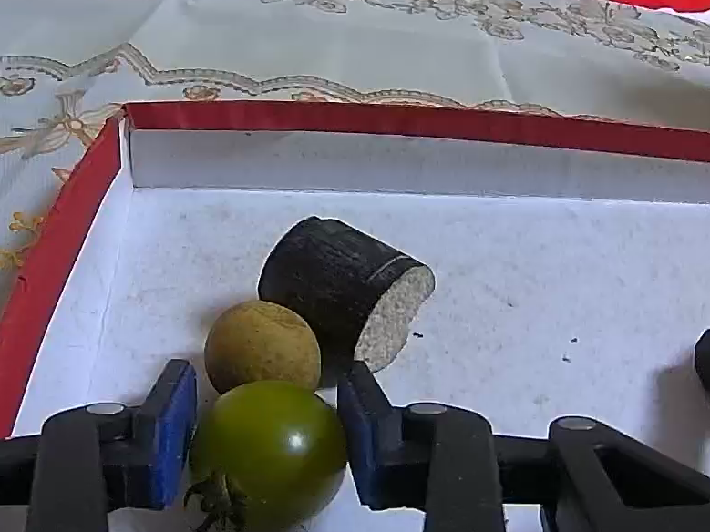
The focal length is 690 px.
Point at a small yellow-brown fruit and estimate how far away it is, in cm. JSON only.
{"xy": [255, 341], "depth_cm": 16.1}
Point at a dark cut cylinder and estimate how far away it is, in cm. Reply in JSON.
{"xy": [362, 291], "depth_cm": 16.8}
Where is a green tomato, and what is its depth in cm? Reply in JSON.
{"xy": [265, 460], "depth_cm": 12.5}
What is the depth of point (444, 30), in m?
0.421
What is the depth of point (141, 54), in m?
0.352
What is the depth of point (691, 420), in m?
0.169
